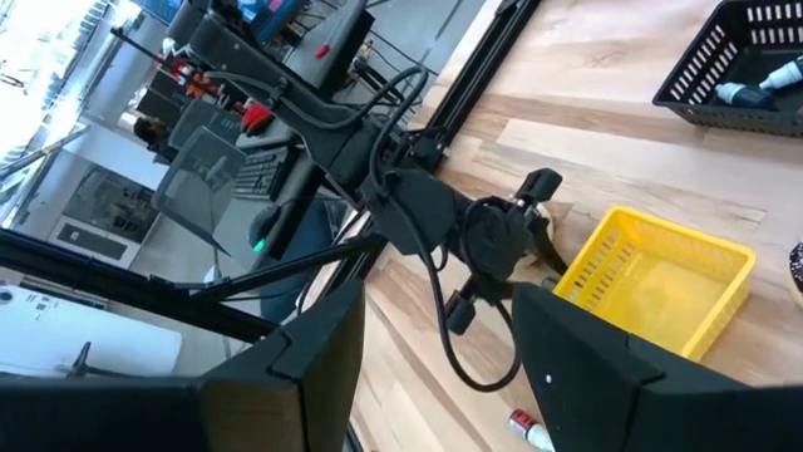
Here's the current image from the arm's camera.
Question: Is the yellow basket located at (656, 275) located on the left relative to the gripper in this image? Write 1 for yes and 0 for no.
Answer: 0

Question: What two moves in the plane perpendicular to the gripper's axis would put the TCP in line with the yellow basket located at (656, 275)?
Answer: 21.5cm right and 11.0cm down

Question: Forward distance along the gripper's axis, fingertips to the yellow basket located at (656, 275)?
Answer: 22.6cm

